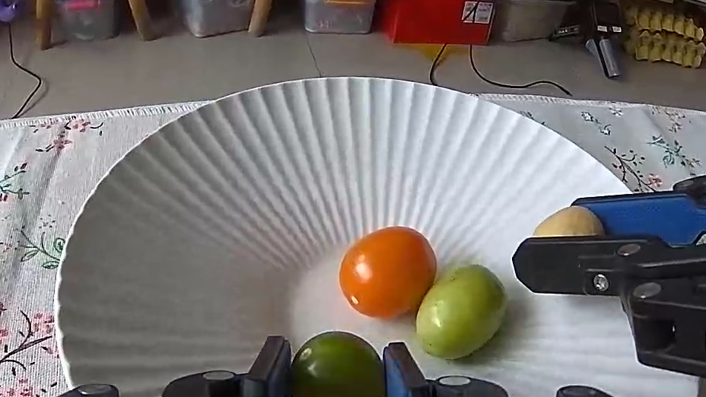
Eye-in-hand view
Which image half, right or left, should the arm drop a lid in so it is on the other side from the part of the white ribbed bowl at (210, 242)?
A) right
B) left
A
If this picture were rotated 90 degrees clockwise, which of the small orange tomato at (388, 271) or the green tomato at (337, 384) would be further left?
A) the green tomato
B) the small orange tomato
A
